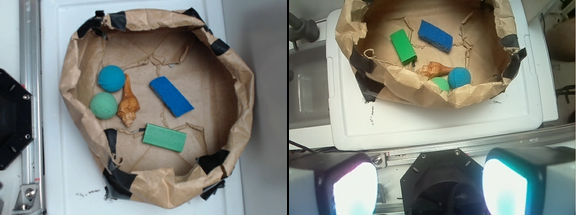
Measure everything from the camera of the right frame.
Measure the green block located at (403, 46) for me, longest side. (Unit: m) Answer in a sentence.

Along its longest axis, the green block located at (403, 46) measures 0.063 metres.

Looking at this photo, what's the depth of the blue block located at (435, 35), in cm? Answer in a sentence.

In camera coordinates, the blue block located at (435, 35) has a depth of 26.9 centimetres.

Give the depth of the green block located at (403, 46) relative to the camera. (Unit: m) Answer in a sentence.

From the viewpoint of this photo, the green block located at (403, 46) is 0.265 metres away.

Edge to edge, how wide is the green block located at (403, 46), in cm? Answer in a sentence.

The width of the green block located at (403, 46) is 2.8 centimetres.

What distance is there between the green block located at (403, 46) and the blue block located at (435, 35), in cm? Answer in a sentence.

Going straight from the green block located at (403, 46) to the blue block located at (435, 35) covers 6.2 centimetres.

